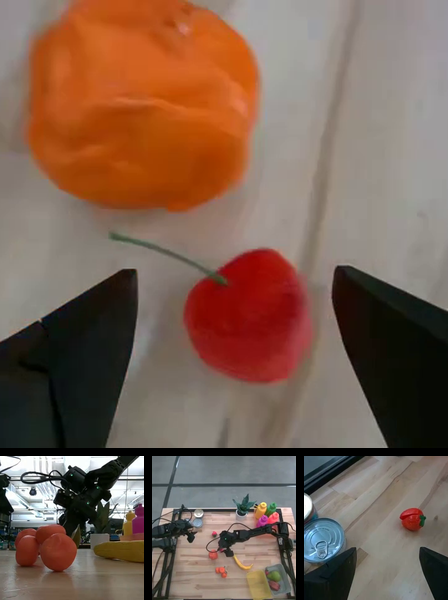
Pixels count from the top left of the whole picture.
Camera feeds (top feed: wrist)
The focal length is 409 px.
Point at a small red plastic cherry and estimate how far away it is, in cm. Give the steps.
Position in the image: (248, 315)
Opposite edges: (229, 261), (269, 382)
Span in the image = √((269 - 229)² + (382 - 261)²) = 127 px
True span ≈ 3.8 cm
Distance from the camera = focal length × true span / span in the image = 409 × 3.8 / 127 = 12.2 cm
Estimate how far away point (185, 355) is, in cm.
13.9
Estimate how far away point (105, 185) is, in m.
0.119
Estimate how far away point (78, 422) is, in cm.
6.9
